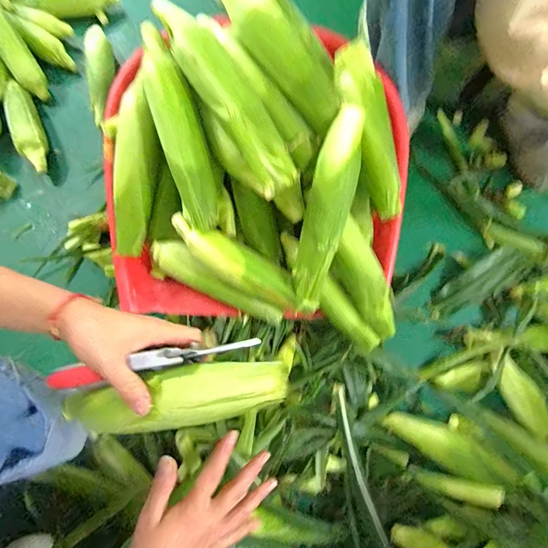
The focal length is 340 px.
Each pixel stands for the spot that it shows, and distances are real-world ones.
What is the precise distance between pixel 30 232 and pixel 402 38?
28.55 inches

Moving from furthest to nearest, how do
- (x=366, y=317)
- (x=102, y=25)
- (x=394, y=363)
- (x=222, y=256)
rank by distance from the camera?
(x=102, y=25), (x=394, y=363), (x=366, y=317), (x=222, y=256)

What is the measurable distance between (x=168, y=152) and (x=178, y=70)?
0.311 ft

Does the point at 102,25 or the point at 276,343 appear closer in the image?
the point at 276,343

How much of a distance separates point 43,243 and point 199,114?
0.449 meters

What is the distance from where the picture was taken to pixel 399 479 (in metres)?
0.547

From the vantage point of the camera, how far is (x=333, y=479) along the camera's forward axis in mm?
551

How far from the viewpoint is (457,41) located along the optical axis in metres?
0.642

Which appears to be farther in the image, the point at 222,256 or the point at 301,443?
the point at 301,443

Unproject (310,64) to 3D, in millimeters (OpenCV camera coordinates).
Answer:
(47, -268, 435)

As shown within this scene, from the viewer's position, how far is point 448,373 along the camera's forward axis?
618mm

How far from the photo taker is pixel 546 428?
0.520 metres

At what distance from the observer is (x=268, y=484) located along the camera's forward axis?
379mm

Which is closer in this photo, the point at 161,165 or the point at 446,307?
the point at 161,165

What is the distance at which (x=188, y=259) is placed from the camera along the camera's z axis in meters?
0.495

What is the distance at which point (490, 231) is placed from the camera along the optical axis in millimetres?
696

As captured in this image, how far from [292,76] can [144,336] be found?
362 mm

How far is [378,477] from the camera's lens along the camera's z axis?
0.551 meters

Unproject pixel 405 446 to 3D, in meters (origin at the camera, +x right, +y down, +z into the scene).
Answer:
(0.216, 0.284, 0.561)

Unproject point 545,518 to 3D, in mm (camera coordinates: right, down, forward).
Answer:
(351, 317, 441)

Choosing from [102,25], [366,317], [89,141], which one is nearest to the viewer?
[366,317]

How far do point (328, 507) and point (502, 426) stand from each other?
306 mm

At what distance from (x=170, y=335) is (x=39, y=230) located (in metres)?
0.511
